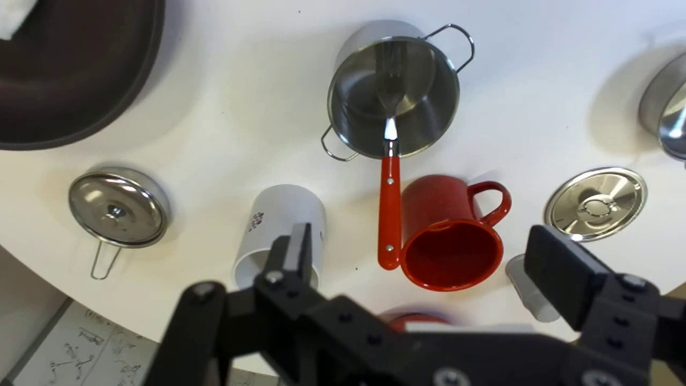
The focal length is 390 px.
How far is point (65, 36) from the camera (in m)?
0.328
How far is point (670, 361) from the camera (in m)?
0.114
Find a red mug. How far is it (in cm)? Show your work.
Location: (451, 256)
Edges: (445, 291), (459, 179)
Apparent size = √((459 − 445)² + (291 − 179)²) = 113 px
Actual size ≈ 10.9 cm
Depth = focal length × actual size ÷ apparent size = 390 × 10.9 ÷ 113 = 37.6 cm
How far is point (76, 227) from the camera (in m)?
0.453
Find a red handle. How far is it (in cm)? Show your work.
Location: (389, 201)
Edges: (389, 156), (389, 269)
Apparent size = 269 − 156 = 113 px
Actual size ≈ 8.4 cm
Depth = focal length × actual size ÷ apparent size = 390 × 8.4 ÷ 113 = 29.0 cm
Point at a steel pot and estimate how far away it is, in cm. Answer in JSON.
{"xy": [427, 108], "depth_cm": 30.1}
